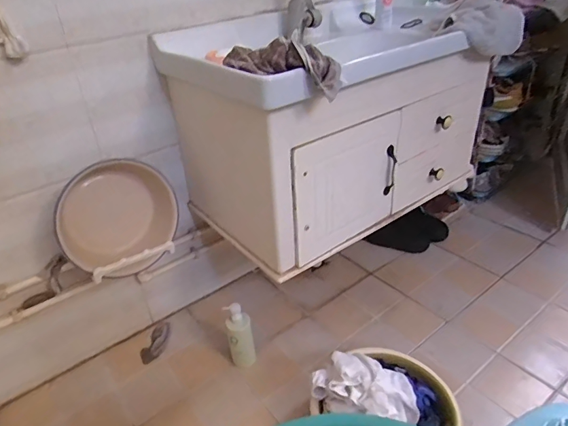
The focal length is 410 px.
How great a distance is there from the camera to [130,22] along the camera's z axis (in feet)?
3.064

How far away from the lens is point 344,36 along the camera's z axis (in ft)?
4.303

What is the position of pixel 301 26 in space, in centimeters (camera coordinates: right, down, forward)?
(4.6, -51.7, 113.0)

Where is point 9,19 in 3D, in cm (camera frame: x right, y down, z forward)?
(-54.1, -38.2, 76.9)

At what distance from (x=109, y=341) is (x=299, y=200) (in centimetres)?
81.8

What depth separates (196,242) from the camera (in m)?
1.326

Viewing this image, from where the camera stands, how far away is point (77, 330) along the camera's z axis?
3.904 ft

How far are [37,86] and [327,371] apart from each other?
0.914m

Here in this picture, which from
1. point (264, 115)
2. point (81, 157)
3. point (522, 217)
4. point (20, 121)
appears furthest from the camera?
point (522, 217)

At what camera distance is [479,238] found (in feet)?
5.430

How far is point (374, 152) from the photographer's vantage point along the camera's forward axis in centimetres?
99.3

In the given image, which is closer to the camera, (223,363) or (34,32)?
(34,32)

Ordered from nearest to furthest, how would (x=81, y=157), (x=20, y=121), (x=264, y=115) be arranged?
(x=264, y=115), (x=20, y=121), (x=81, y=157)

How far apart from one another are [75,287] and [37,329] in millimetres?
184

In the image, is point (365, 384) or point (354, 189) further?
point (354, 189)

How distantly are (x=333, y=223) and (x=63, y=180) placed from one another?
2.191 ft

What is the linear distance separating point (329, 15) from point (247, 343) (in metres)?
1.032

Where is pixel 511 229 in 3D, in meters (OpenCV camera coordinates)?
(0.911, 0.067, 1.718)

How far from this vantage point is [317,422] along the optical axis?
505mm

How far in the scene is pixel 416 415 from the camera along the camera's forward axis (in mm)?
886

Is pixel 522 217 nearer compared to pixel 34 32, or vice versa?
pixel 34 32

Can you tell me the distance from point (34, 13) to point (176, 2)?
321 millimetres

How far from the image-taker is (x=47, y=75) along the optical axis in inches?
34.21
